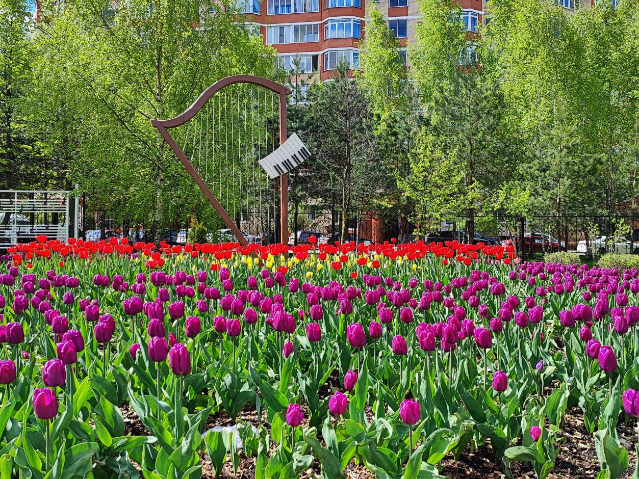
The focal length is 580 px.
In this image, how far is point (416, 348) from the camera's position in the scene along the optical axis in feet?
10.7

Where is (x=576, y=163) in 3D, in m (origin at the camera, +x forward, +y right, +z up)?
(19.20, 8.63, 2.55)

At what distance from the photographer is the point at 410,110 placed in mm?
24673

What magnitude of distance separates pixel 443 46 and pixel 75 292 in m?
25.8

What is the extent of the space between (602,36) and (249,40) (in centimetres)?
1566

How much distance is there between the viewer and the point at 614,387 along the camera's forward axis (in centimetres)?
237

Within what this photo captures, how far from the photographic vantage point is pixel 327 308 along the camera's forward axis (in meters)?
3.91

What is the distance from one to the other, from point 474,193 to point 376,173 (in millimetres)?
4158

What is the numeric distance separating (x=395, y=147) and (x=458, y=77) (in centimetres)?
370

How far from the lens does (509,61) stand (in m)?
24.1

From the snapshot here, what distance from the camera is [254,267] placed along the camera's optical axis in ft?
20.5

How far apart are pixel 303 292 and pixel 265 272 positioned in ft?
2.00

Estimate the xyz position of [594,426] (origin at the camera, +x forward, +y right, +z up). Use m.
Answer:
(2.45, 1.18, -0.80)

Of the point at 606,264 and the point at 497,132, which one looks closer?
the point at 606,264

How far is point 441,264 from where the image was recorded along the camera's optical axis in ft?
22.6

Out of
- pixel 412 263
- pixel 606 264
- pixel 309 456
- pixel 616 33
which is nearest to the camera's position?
pixel 309 456

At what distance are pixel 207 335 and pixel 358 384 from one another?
1451mm

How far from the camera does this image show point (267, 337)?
337cm

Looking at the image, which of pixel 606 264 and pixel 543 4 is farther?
pixel 543 4

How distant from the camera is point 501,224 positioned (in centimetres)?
2027

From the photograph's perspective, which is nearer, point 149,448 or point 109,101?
point 149,448

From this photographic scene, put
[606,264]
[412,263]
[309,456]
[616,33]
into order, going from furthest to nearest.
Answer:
[616,33]
[606,264]
[412,263]
[309,456]

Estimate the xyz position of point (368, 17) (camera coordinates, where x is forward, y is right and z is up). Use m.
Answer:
(35.10, 2.98, 13.52)
